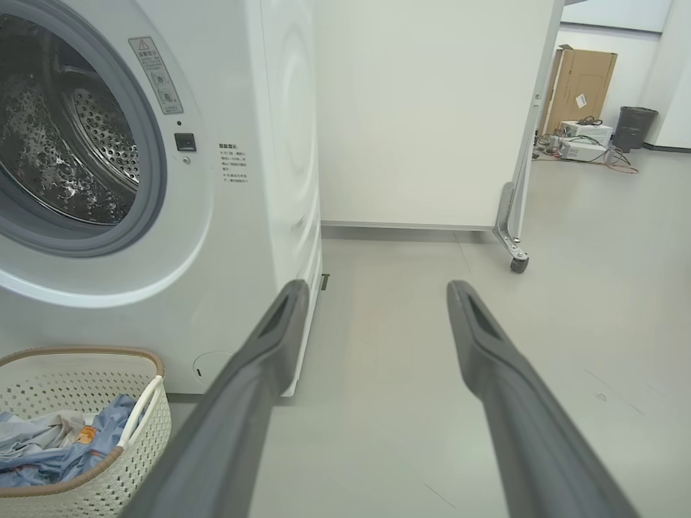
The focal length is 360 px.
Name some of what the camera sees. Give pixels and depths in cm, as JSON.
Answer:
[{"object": "dark bin", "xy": [638, 121], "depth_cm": 246.2}, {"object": "cardboard box", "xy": [576, 79], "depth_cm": 259.8}]

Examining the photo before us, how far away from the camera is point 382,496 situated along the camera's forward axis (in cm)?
48.5

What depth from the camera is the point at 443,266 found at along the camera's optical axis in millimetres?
1067

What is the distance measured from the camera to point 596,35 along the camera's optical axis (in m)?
2.526

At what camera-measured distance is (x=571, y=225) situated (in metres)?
1.343

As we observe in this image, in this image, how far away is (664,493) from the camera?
46.4cm

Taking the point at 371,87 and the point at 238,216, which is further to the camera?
the point at 371,87

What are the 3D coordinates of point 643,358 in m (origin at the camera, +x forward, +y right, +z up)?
(0.713, 0.657, -0.218)

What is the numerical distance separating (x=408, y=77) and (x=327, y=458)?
90.9 centimetres

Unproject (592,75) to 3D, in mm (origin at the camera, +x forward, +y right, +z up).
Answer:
(2573, 1842, 1372)

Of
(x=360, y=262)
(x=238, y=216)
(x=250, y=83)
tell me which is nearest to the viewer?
(x=250, y=83)

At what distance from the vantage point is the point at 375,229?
1.307 metres

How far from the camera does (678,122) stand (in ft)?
7.779

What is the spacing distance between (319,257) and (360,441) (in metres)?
0.499

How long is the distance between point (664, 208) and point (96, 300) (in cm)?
209.5

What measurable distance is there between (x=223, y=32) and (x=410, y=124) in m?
0.723

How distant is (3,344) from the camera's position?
0.575 meters

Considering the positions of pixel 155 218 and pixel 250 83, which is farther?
pixel 155 218
